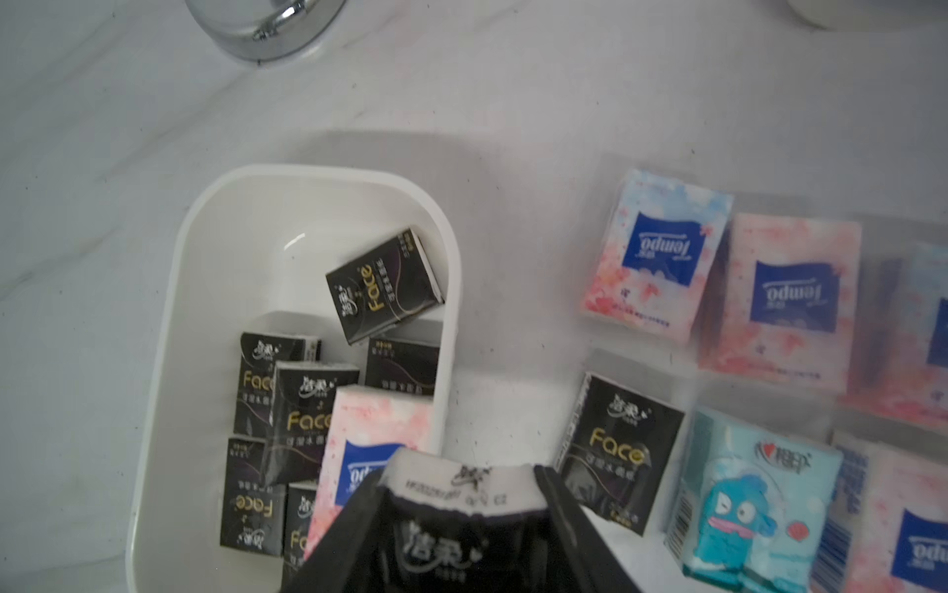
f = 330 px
> How far apart sideways are the gripper tips and the laid-out packs located at (x=778, y=302), and in what direction? Round it. Tell me briefly.
Should be 15 cm right.
> Tell me how far the end effector's fingertips are from the black pack located at (x=464, y=538). Round it. Tell me briefly.
Something like 3 cm.
> Based on the hand-eye camera, up or down to aim at the laid-out packs located at (x=778, y=302)? Answer in a sentence.
Shift up, then it points at the laid-out packs located at (x=778, y=302).
